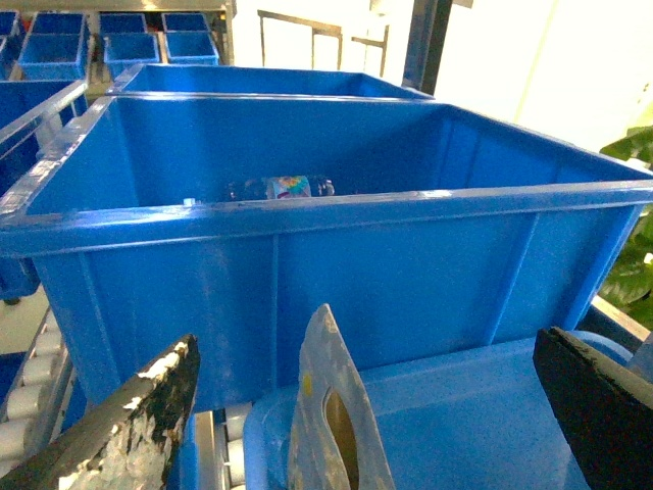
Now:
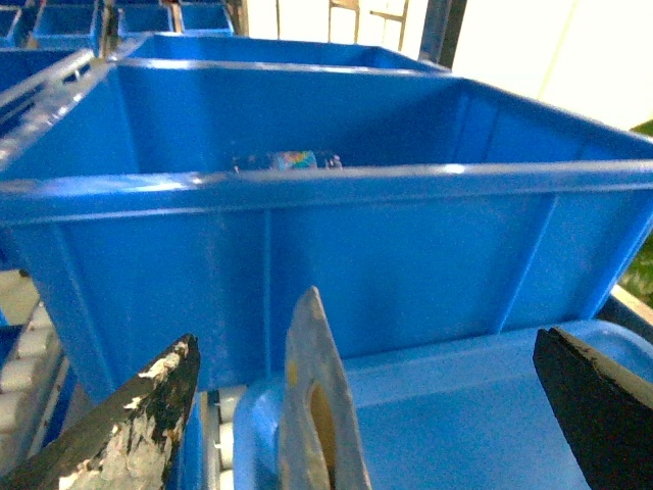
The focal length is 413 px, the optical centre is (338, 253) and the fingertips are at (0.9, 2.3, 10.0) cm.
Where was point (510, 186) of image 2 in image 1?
[494, 208]
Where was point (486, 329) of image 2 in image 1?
[476, 341]
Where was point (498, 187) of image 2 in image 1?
[483, 209]
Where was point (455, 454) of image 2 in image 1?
[453, 460]
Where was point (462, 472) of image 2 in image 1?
[460, 476]
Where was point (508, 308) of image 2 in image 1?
[497, 322]
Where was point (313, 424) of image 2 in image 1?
[330, 429]
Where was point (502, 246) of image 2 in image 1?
[489, 264]
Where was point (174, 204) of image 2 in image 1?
[186, 233]
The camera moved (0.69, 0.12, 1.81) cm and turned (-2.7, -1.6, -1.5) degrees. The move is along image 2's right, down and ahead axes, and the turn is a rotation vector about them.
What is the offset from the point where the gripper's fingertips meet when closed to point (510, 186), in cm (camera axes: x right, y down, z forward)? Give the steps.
Same point in image 1: (494, 208)
Lens distortion: small
Without the rotation = (494, 208) rotated by (2.7, 1.6, 1.5) degrees = (510, 192)
Shift in y = 192 - 186 = 6 px, too small to triangulate
Estimated depth ≈ 25.4 cm
Right of the camera = (x - centre x) · depth / focal length = (510 - 338) · 25.4 / 413 = 10.6 cm
Down from the camera = (y - centre y) · depth / focal length = (186 - 253) · 25.4 / 413 = -4.1 cm
From the fingertips = (right, down, depth) - fingertips = (10.6, -4.1, 25.4) - (0.9, 2.3, 10.0) = (9.7, -6.4, 15.4) cm
Would the fingertips close on that exact spot? no
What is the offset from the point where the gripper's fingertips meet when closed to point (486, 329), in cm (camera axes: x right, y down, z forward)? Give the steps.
Same point in image 1: (476, 341)
Lens distortion: small
Without the rotation = (476, 341) rotated by (2.7, 1.6, 1.5) degrees = (486, 325)
Shift in y = 325 - 329 = -4 px, too small to triangulate
Estimated depth ≈ 33.9 cm
Right of the camera = (x - centre x) · depth / focal length = (486 - 338) · 33.9 / 413 = 12.1 cm
Down from the camera = (y - centre y) · depth / focal length = (329 - 253) · 33.9 / 413 = 6.2 cm
From the fingertips = (right, down, depth) - fingertips = (12.1, 6.2, 33.9) - (0.9, 2.3, 10.0) = (11.2, 3.9, 23.9) cm
Would the fingertips close on that exact spot? no
